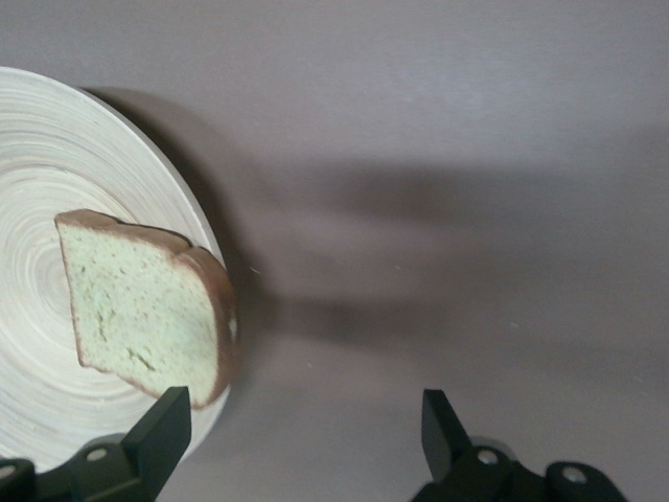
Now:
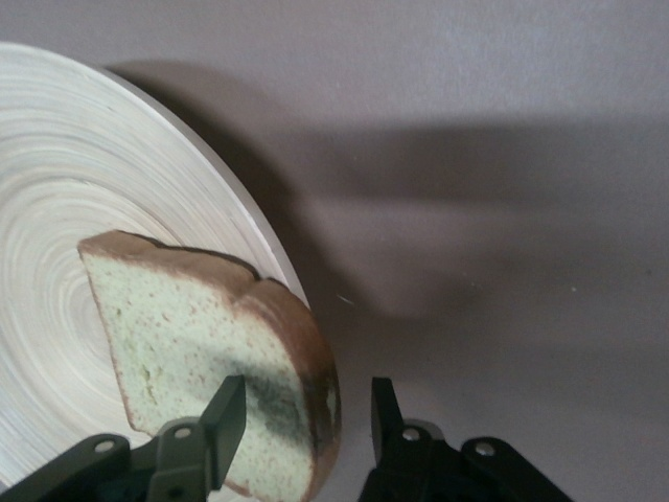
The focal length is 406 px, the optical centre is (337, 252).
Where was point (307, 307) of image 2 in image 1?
[223, 267]
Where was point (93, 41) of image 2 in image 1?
[81, 68]
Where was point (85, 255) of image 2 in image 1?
[60, 225]
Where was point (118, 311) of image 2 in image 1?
[83, 268]
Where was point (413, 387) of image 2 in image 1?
[299, 335]
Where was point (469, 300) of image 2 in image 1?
[336, 273]
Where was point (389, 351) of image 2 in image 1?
[283, 309]
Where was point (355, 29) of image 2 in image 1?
[270, 90]
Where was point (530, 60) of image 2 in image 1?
[372, 124]
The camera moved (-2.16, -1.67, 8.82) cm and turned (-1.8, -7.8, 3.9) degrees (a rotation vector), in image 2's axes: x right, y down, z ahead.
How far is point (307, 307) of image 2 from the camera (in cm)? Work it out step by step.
Same point in image 1: (223, 267)
Lens distortion: small
Corrected for the turn = (223, 267) rotated by (1.8, 7.8, -3.9) degrees = (282, 260)
Shift in y = 260 - 307 = -47 px
Pixels from centre = 260 - 252 = 8 px
Depth = (focal length × move down - pixels from centre × move ahead) / shift = (406 × (-1.67) - 8 × 8.82) / (-47) = (-678.02 - 70.56) / (-47) = -748.58 / (-47) = 15.9 cm
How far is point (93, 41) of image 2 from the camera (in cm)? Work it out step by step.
Same point in image 1: (81, 68)
Lens distortion: small
Corrected for the turn = (81, 68) rotated by (1.8, 7.8, -3.9) degrees = (138, 82)
Shift in x = 138 - 93 = 45 px
Pixels from centre = 138 - 337 = -199 px
Depth = (focal length × move right - pixels from centre × move ahead) / shift = (406 × (-2.16) - (-199) × 8.82) / 45 = (-876.96 - (-1755.18)) / 45 = 878.22 / 45 = 19.5 cm
